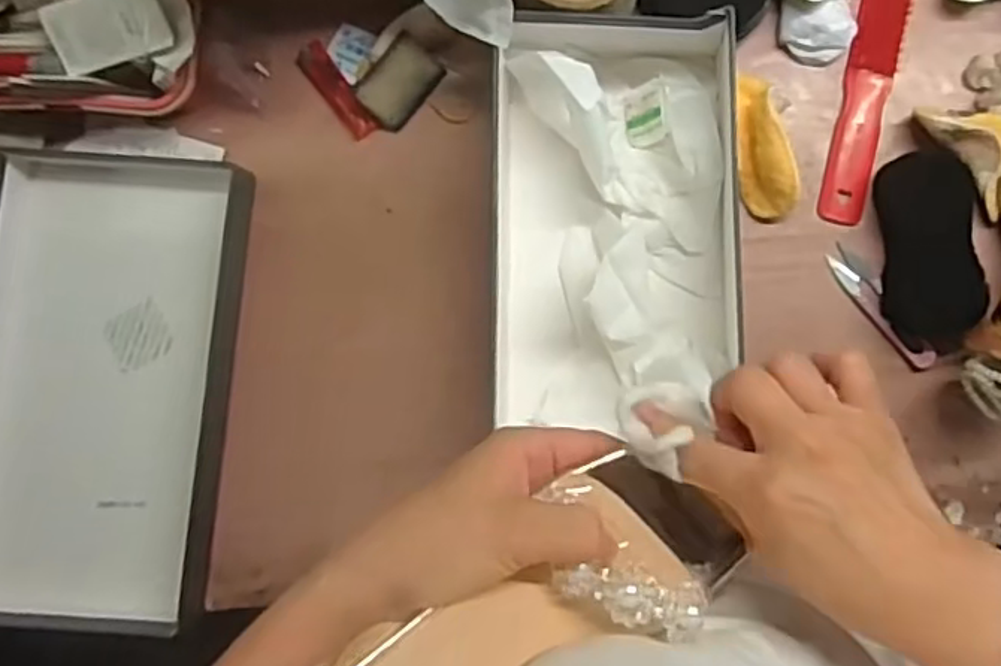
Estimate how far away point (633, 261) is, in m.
0.54
